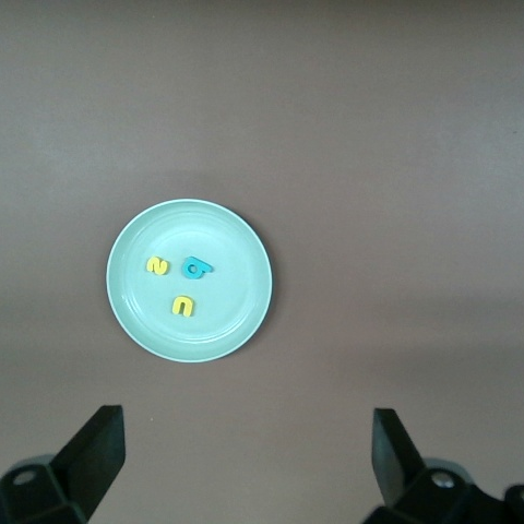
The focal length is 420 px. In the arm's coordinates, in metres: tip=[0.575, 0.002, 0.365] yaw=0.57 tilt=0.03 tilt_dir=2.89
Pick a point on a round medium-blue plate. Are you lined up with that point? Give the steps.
Round medium-blue plate: pixel (174, 231)
Where the gripper would land: (274, 283)
Error right in the picture ≈ -0.122 m
Error up in the picture ≈ 0.065 m
Picture right, in the arm's axes = (cos(yaw), sin(yaw)) = (cos(0.57), sin(0.57)) = (0.842, 0.540)
Picture up, in the arm's axes = (-sin(yaw), cos(yaw)) = (-0.540, 0.842)
Move = error right * picture right + error up * picture up = -0.122 * (0.842, 0.540) + 0.065 * (-0.540, 0.842) = (-0.138, -0.011) m
New position = tip + move = (0.575, 0.002) + (-0.138, -0.011) = (0.437, -0.009) m
Distance to move = sqrt((-0.138)^2 + (-0.011)^2) = 0.138 m
Lined up (within 0.02 m)? 0.138 >= 0.02, so no
